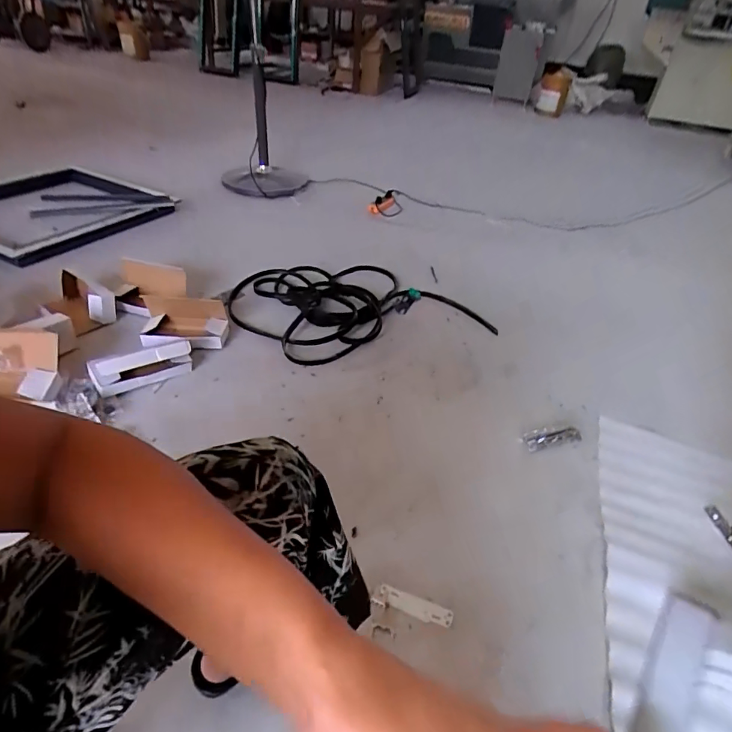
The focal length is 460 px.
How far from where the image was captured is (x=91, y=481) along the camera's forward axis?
0.879 ft

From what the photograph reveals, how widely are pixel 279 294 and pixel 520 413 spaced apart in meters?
0.865

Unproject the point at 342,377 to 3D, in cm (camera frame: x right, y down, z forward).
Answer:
(-6.4, 3.3, 129.0)

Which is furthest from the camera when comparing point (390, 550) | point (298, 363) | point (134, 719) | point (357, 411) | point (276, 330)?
point (276, 330)

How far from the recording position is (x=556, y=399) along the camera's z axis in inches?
50.74

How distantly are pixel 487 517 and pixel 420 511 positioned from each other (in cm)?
14.5

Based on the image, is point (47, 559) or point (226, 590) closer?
point (226, 590)

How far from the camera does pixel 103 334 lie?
1394mm

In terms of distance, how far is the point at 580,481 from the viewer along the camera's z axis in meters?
1.044

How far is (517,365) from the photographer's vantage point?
139.9cm

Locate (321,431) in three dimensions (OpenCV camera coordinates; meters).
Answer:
(-0.104, 0.153, 1.091)

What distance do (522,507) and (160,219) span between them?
6.158 ft

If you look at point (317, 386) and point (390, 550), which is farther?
point (317, 386)

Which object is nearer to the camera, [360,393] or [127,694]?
[127,694]

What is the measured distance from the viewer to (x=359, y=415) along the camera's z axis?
1.160 m

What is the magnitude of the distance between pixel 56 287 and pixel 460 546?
4.795 feet

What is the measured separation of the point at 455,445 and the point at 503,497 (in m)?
0.164

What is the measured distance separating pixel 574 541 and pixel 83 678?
880 millimetres

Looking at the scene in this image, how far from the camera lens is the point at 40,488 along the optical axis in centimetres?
26.3

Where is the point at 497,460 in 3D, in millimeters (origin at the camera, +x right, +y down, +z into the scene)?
(312, 224, 1101)

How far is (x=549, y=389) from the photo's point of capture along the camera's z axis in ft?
4.315

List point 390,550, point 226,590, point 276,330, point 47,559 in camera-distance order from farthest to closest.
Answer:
point 276,330 → point 390,550 → point 47,559 → point 226,590

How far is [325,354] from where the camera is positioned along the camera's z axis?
53.40 inches
